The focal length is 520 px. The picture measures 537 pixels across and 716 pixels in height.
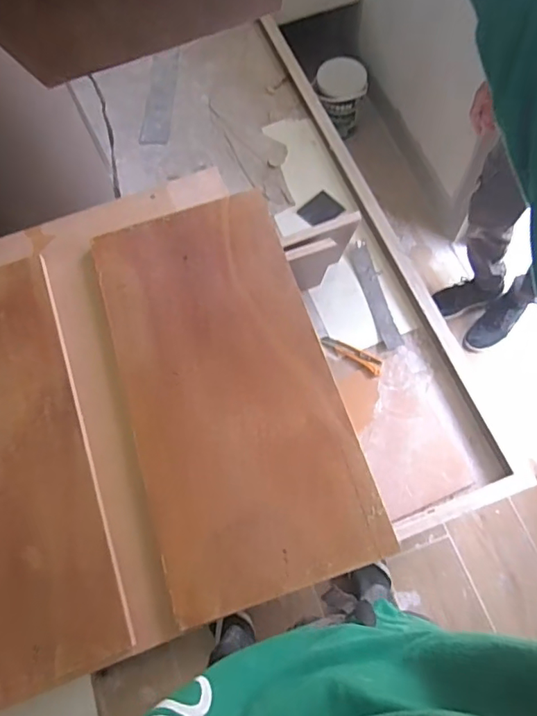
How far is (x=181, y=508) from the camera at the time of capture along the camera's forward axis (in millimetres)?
610

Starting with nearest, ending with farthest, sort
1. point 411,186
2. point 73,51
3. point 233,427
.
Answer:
point 73,51
point 233,427
point 411,186

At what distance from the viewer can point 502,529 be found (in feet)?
4.51

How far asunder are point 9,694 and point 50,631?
0.07 meters

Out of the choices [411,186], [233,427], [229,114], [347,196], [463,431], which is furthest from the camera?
[411,186]

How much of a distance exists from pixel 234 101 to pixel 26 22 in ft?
3.69

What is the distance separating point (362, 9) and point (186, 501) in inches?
62.21

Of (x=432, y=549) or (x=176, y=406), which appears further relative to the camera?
(x=432, y=549)

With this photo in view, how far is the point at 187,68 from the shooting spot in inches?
58.97

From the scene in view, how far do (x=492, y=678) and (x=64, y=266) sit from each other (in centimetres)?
67.8

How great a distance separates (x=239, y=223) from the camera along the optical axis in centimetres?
72.9

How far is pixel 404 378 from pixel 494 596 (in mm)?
636

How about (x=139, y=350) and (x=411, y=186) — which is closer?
(x=139, y=350)

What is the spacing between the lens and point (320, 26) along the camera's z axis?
1.71 m

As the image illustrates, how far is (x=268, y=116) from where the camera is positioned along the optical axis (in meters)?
1.43

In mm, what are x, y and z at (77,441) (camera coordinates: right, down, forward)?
(-233, 102, 636)

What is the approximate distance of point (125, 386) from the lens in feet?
2.16

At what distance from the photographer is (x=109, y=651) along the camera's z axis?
1.807 feet

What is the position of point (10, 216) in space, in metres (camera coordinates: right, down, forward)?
(-0.603, -0.332, 1.220)

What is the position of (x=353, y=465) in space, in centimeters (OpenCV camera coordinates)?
(9.9, 12.6, 60.9)

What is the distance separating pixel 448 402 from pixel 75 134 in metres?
1.06

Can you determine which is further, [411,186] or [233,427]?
[411,186]

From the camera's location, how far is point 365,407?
117.8cm
